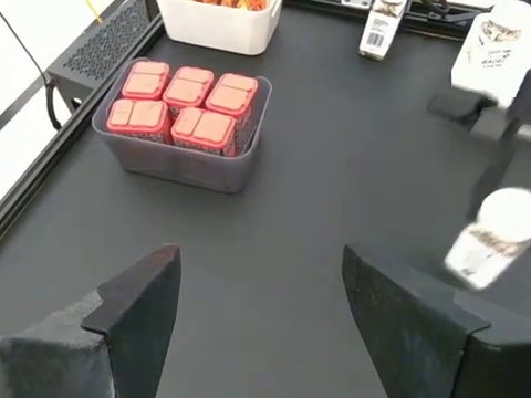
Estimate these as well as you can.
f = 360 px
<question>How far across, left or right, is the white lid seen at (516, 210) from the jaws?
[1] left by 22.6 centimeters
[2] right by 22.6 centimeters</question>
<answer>[2] right by 22.6 centimeters</answer>
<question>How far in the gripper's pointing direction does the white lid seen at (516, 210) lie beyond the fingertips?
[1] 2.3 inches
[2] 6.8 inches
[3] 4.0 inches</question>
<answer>[2] 6.8 inches</answer>
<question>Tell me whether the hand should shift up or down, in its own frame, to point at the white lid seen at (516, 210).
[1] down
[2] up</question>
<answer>[1] down</answer>
